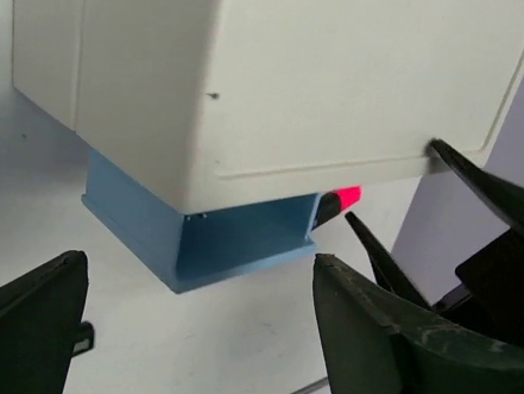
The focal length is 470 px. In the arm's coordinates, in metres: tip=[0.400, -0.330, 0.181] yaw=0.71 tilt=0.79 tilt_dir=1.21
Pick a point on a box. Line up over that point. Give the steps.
Box: pixel (295, 39)
Where the gripper would land: (157, 234)
Gap right in the image ≈ 0.040 m
Gap up in the image ≈ 0.063 m
Image right, in the arm's axes = (cos(yaw), sin(yaw)) = (cos(0.71), sin(0.71)) = (0.758, 0.652)
Image up, in the arm's axes = (-sin(yaw), cos(yaw)) = (-0.652, 0.758)
Move = gap right * image right + gap up * image up = 0.040 * (0.758, 0.652) + 0.063 * (-0.652, 0.758) = (-0.011, 0.074) m
New position = tip + move = (0.400, -0.330) + (-0.011, 0.074) = (0.389, -0.256) m
Distance to move = sqrt((-0.011)^2 + 0.074^2) = 0.075 m
Lined up already (within 0.02 m)? 0.075 >= 0.02, so no
